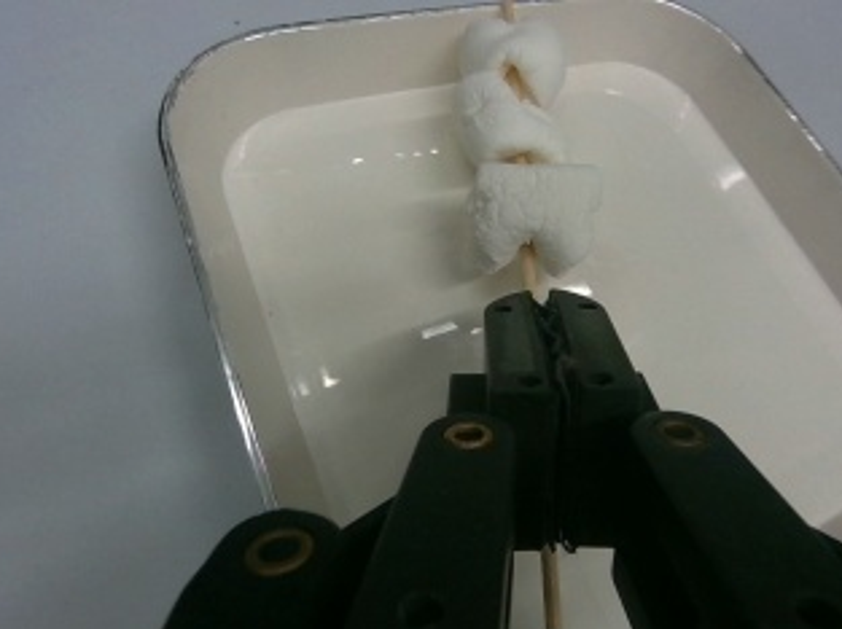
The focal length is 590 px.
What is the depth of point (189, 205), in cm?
10.8
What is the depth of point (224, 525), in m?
0.10
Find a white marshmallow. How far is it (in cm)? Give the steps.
Location: (533, 202)
Edge pixels: (474, 220), (590, 220)
Apparent span = 590 - 474 = 116 px
Actual span: about 2.0 cm
Distance = focal length * actual span / apparent span = 590 * 2.0 / 116 = 10.2 cm
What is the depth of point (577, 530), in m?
0.08
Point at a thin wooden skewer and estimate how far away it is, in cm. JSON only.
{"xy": [550, 565], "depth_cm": 8.8}
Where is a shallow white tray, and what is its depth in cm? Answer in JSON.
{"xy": [794, 337], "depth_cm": 14.3}
